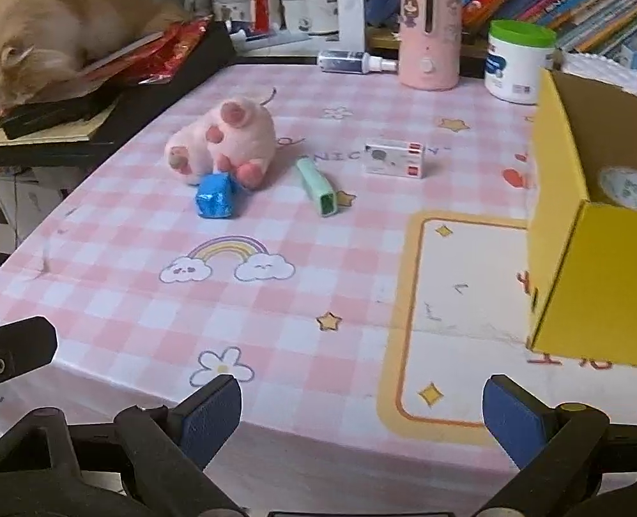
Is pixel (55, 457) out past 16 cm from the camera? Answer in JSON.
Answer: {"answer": false}
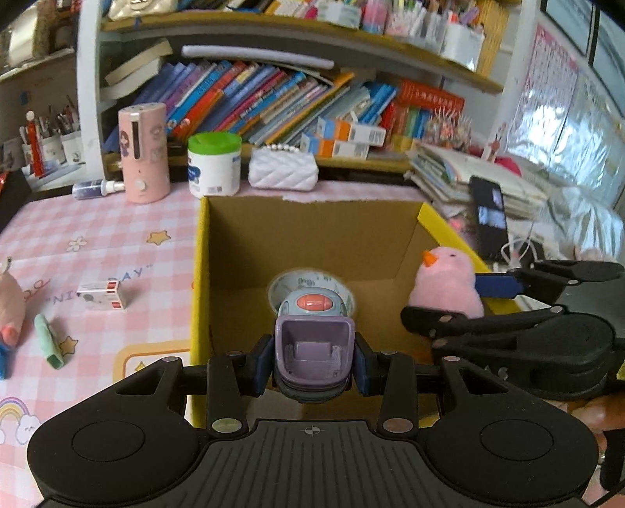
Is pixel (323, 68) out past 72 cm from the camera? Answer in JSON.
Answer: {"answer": false}
